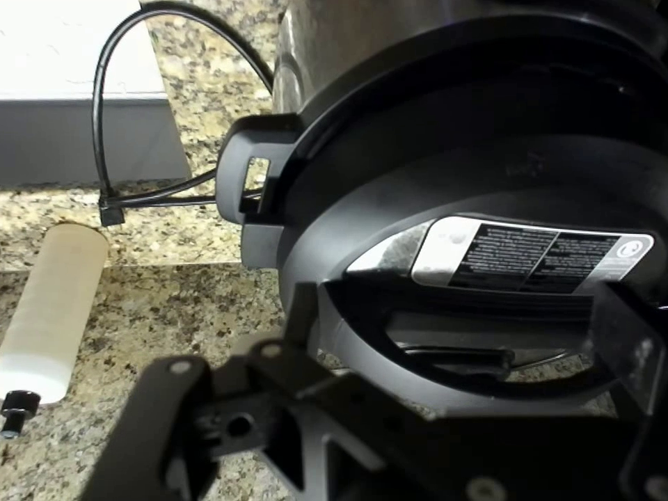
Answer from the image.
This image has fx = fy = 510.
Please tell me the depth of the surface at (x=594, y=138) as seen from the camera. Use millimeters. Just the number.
193

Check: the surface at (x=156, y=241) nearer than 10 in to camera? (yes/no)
no

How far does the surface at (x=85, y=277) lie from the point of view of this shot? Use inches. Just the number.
21

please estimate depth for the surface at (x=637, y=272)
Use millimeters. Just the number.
242

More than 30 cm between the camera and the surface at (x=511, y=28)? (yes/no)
no

